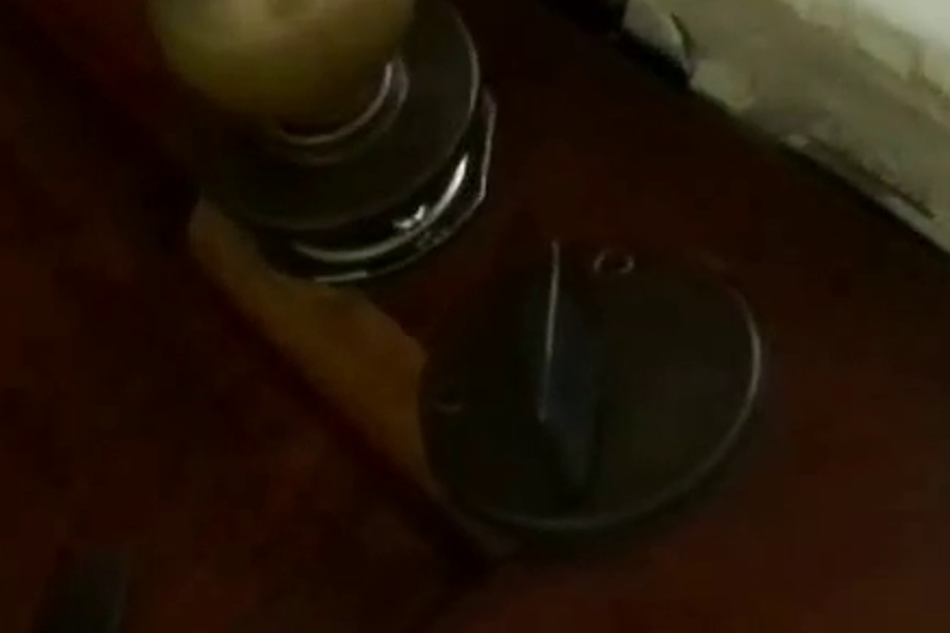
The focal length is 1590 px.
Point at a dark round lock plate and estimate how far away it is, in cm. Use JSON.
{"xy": [595, 369], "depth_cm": 28.8}
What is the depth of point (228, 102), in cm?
30.7
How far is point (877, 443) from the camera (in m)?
0.273
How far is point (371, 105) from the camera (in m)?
0.325
